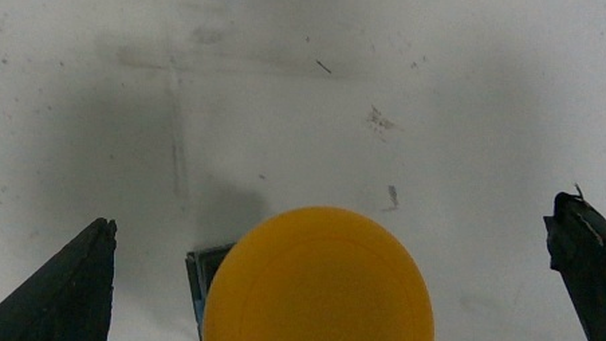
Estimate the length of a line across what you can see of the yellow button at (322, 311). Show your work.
Actual size ≈ 3.9 cm
Opposite edges: (204, 311), (432, 311)
Size in the image = 432 - 204 = 228 px
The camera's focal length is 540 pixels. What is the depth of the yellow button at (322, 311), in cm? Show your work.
Distance from the camera = focal length × actual size / size in the image = 540 × 3.9 / 228 = 9.2 cm
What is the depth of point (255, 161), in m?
0.17
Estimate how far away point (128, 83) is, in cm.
16.9
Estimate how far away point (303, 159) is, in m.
0.17
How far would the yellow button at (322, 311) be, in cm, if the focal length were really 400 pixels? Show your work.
Distance from the camera = focal length × actual size / size in the image = 400 × 3.9 / 228 = 6.8 cm
